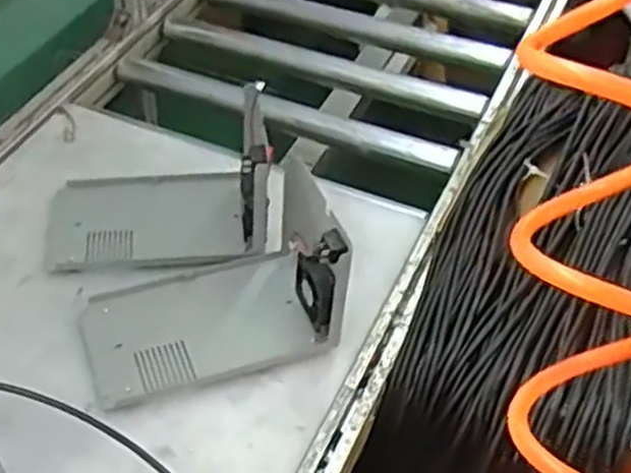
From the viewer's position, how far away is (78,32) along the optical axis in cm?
130.6

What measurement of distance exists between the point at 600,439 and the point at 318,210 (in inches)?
15.48

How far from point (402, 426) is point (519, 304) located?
20.1 cm

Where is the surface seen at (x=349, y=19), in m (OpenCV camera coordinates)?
(0.056, -0.409, 1.553)

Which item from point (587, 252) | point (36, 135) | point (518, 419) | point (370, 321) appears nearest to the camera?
point (518, 419)

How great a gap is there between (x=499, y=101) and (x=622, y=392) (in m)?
0.555

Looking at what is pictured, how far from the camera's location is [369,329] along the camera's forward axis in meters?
0.935

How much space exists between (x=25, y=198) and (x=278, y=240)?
13.98 inches

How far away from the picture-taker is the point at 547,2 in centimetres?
154.4

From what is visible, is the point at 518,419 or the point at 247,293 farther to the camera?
the point at 247,293

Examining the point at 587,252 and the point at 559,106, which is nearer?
the point at 587,252

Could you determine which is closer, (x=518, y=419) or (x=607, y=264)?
(x=518, y=419)

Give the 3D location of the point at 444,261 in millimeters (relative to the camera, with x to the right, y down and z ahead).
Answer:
(155, 35, 999)

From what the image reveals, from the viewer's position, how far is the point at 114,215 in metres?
1.020

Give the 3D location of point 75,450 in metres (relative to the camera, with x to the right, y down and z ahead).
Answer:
(-0.255, 0.227, 0.792)

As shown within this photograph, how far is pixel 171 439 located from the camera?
31.90 inches

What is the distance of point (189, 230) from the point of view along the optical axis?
1012 millimetres

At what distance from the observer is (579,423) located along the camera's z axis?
2.880 ft

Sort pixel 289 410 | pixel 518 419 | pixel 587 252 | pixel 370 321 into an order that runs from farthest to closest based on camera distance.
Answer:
pixel 587 252
pixel 370 321
pixel 289 410
pixel 518 419

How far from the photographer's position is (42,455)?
0.786 meters

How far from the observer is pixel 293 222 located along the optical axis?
3.020 feet

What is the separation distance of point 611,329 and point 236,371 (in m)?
0.428

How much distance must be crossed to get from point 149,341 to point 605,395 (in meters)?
0.509
